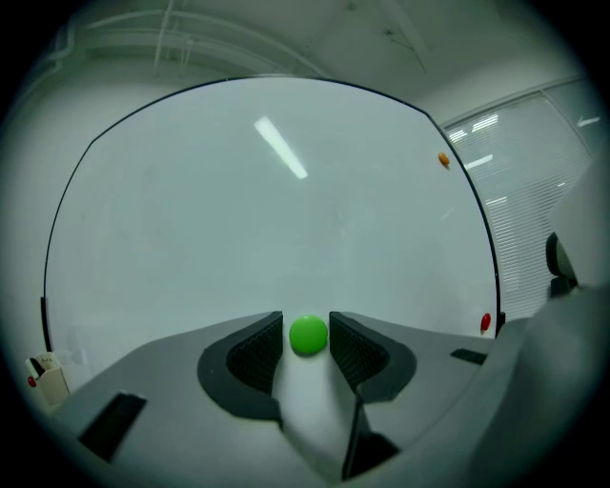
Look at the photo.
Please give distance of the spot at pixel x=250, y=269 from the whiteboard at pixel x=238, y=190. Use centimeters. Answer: I'd say 8.1cm.
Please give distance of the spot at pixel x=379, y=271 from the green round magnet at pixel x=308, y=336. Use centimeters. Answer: I'd say 8.9cm.
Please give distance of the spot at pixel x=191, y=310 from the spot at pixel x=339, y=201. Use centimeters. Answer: I'd say 17.6cm.
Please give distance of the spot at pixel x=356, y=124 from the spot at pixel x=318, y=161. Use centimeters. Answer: I'd say 12.1cm.
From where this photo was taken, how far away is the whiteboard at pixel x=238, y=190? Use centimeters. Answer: Approximately 13.3cm.
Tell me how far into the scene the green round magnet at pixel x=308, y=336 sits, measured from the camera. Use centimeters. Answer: Close to 9.6cm.
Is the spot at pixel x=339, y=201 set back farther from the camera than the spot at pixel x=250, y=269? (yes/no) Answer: Yes
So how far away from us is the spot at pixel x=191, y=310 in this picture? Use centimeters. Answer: Somewhere near 10.0cm.
